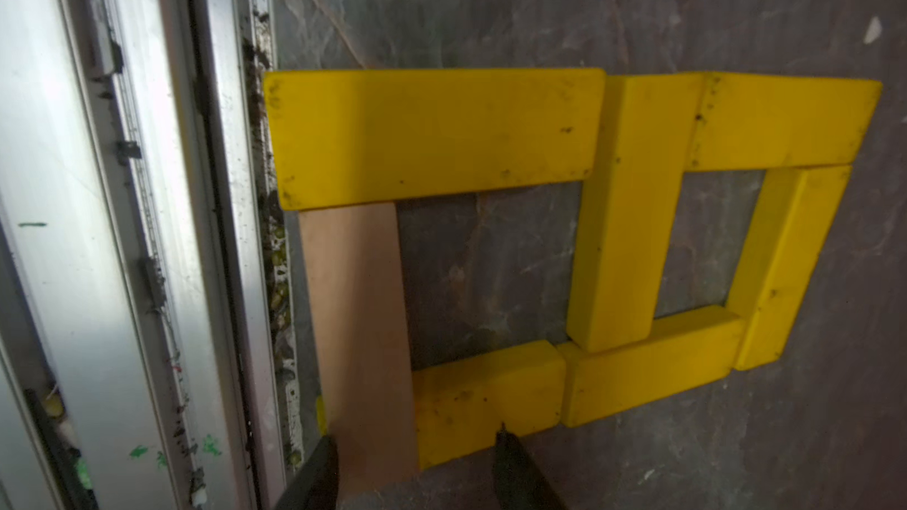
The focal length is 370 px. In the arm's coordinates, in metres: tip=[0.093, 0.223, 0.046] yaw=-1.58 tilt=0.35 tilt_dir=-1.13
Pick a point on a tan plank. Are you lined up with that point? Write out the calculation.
Tan plank: at (359, 326)
Going straight down, the gripper lands at: (394, 403)
Error right in the picture ~ -0.009 m
Error up in the picture ~ 0.026 m
Picture right, in the arm's axes = (cos(yaw), sin(yaw)) = (cos(-1.58), sin(-1.58)) = (-0.009, -1.000)
Picture up, in the arm's axes = (-sin(yaw), cos(yaw)) = (1.000, -0.009)
Move = error right * picture right + error up * picture up = -0.009 * (-0.009, -1.000) + 0.026 * (1.000, -0.009) = (0.026, 0.009) m
New position = tip + move = (0.093, 0.223) + (0.026, 0.009) = (0.119, 0.232) m
Length of the move = sqrt(0.026**2 + 0.009**2) = 0.028 m
Lined up (within 0.02 m)? 0.028 >= 0.02, so no
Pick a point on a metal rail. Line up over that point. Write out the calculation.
Metal rail: at (59, 210)
Going straight down, the gripper lands at: (394, 403)
Error right in the picture ~ -0.079 m
Error up in the picture ~ 0.058 m
Picture right, in the arm's axes = (cos(yaw), sin(yaw)) = (cos(-1.58), sin(-1.58)) = (-0.009, -1.000)
Picture up, in the arm's axes = (-sin(yaw), cos(yaw)) = (1.000, -0.009)
Move = error right * picture right + error up * picture up = -0.079 * (-0.009, -1.000) + 0.058 * (1.000, -0.009) = (0.059, 0.078) m
New position = tip + move = (0.093, 0.223) + (0.059, 0.078) = (0.152, 0.301) m
Length of the move = sqrt(0.059**2 + 0.078**2) = 0.098 m
Lined up before the move (within 0.02 m)? 0.098 >= 0.02, so no
